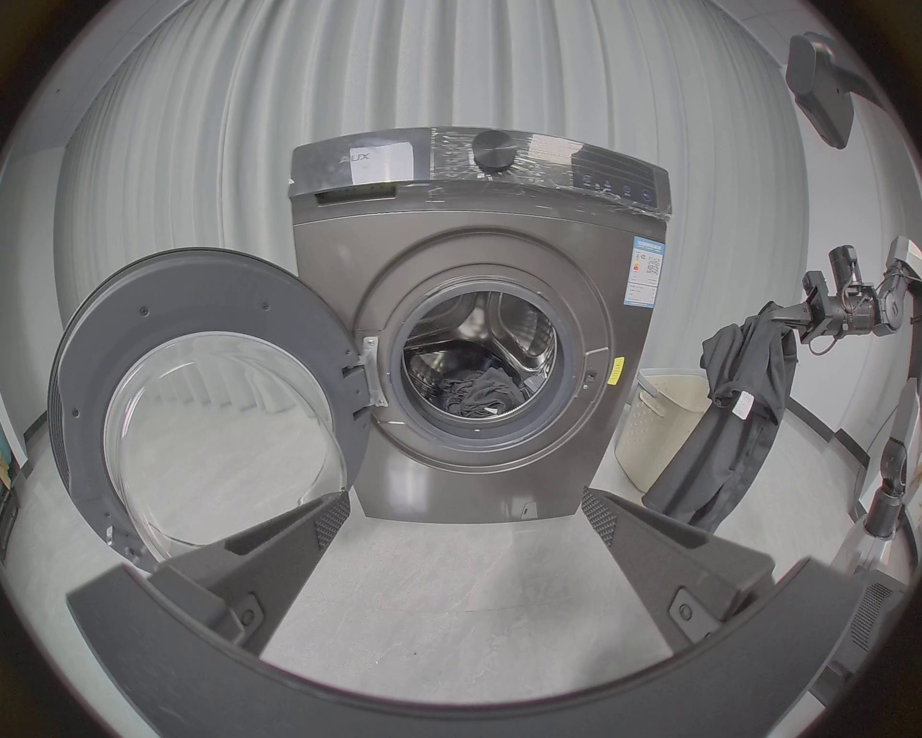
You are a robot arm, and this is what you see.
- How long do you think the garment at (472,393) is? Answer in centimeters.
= 19.7
